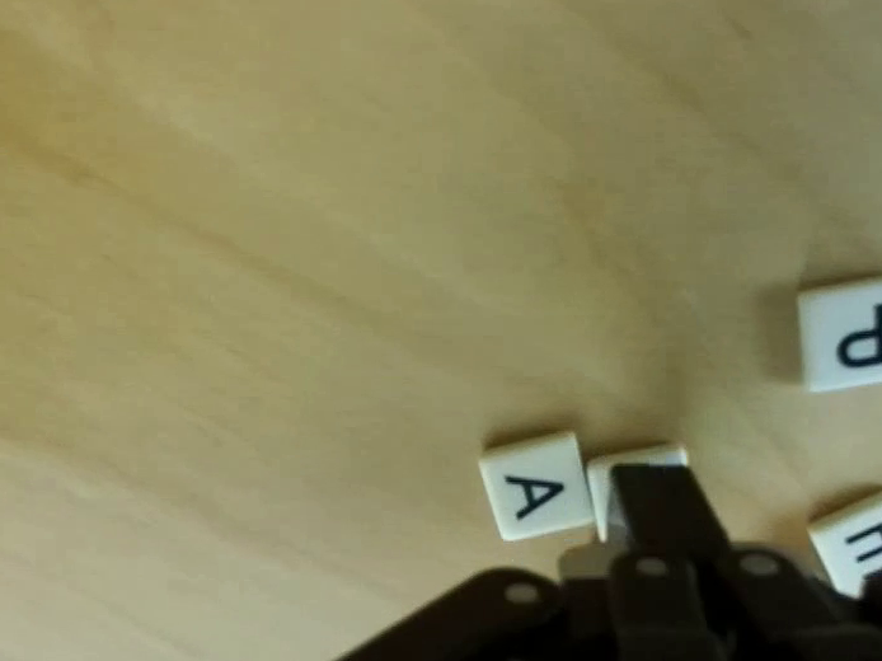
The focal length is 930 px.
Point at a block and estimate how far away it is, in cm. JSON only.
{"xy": [853, 313], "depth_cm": 16.2}
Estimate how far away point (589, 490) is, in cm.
18.0
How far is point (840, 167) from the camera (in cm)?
15.6
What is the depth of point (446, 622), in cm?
11.4
